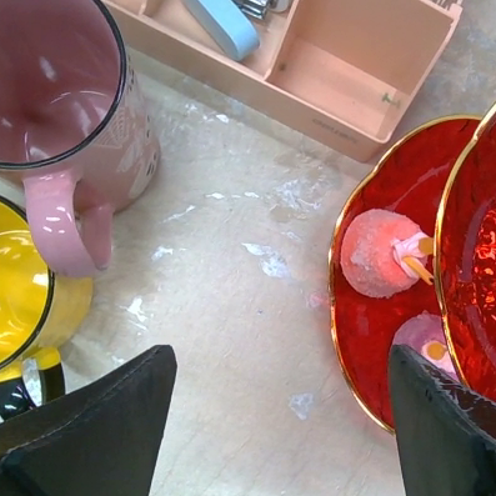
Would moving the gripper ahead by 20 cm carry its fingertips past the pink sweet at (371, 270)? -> Yep.
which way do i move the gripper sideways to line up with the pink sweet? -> right
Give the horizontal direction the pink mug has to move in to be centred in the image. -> right
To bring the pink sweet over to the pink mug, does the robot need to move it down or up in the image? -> up
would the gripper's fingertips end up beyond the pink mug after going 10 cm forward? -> Nope.
